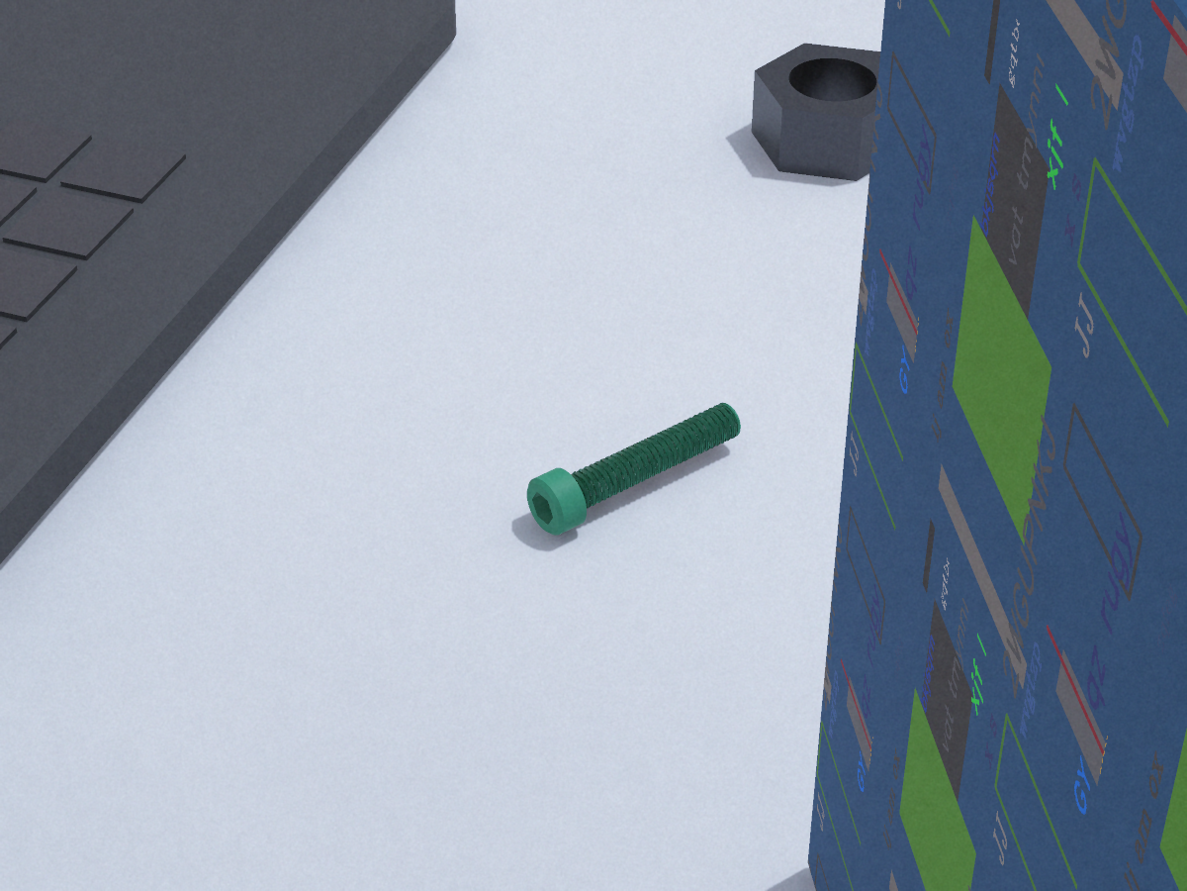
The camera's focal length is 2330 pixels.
Input: Is the bolt at [625, 468] farther from the camera than the nut at [817, 110], or is it the other way around?
Output: nut
Input: quick q: the spot at pixel [946, 508] under 33cm from the cam?
Output: Yes
Input: Taking depth into account, what's the distance between the bolt at [625, 468] and the nut at [817, 110] (cm)? Roughly is fine.
Output: 10
Input: distance camera the spot at pixel [995, 321]
Give it in cm. Roughly is fine.
Output: 20
Input: From the camera, how far is the spot at pixel [742, 703] (cm)? Roughly is fine.
Output: 32
Input: Could you figure out which of the spot at pixel [19, 781] and the spot at pixel [942, 466] is farther away?
Output: spot at pixel [19, 781]
